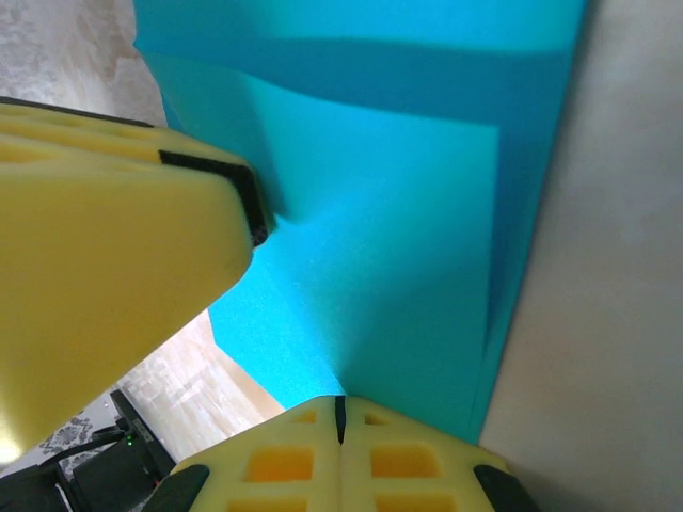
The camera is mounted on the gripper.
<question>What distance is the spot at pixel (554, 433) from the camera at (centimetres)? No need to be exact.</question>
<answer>6</answer>
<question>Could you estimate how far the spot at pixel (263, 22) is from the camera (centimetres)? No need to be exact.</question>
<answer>6</answer>
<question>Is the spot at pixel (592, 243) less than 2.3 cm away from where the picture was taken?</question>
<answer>Nope.</answer>
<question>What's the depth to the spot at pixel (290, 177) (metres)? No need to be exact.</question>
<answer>0.07</answer>
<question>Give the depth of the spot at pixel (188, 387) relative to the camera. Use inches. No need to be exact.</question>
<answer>8</answer>
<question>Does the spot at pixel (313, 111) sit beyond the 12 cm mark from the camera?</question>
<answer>Nope.</answer>
